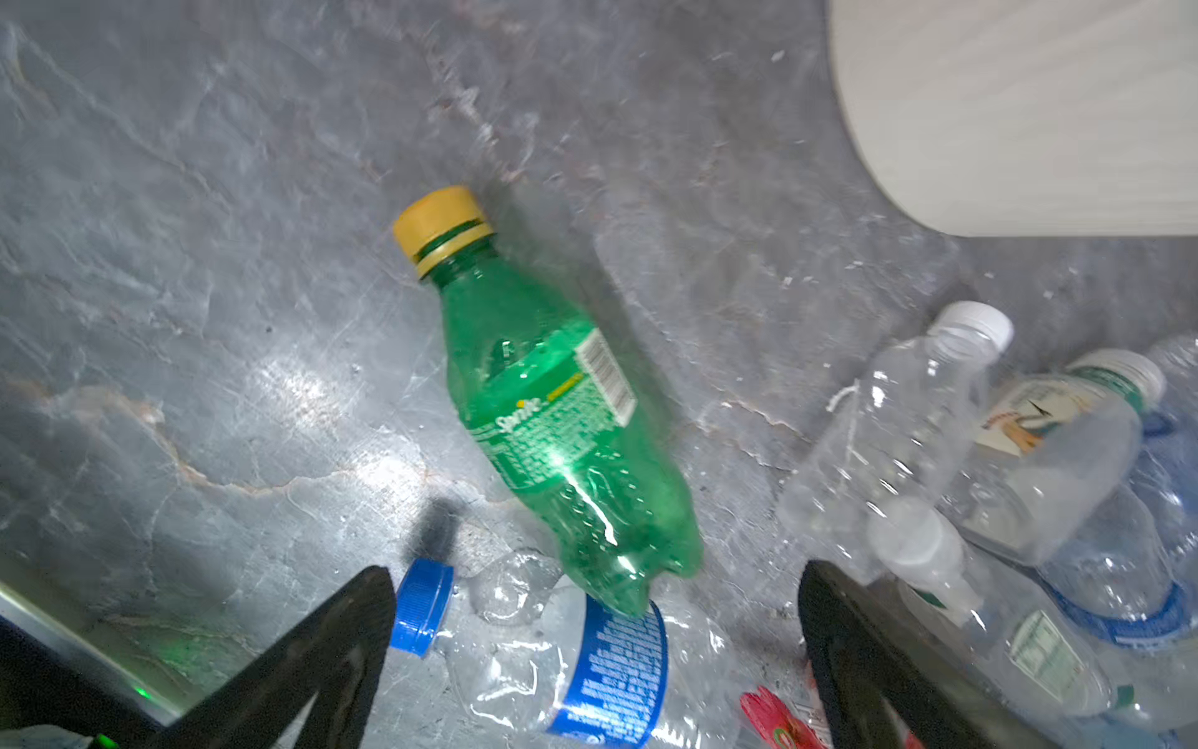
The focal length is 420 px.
<question>Scanning the photo from the right edge inward, does the white cap at x=975, y=316 show up later than the green bottle at x=543, y=396?</question>
<answer>no</answer>
<question>At a constant speed, which of the green bottle at x=543, y=396 or the white cap at x=975, y=316 would the camera reach later if heading straight for it?</question>
<answer>the white cap</answer>
<question>Of the white cap at x=975, y=316 or the green bottle at x=543, y=396, which would a left-moving sweep hit last?</question>
<answer>the green bottle</answer>
